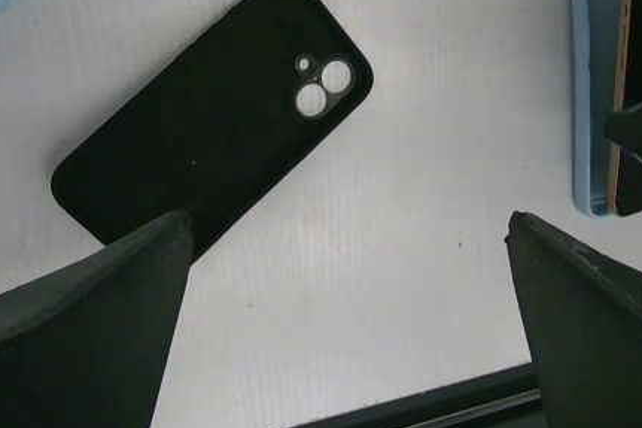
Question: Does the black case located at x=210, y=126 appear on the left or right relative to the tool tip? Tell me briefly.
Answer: Left, no doubt.

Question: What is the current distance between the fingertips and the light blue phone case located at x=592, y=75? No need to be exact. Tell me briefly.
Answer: Approximately 25 centimeters.

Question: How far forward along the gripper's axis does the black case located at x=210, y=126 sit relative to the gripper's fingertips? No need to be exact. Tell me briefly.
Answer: 11 centimeters or so.

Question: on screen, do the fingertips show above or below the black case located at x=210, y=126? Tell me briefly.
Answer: In the camera image, the fingertips are below the black case located at x=210, y=126.

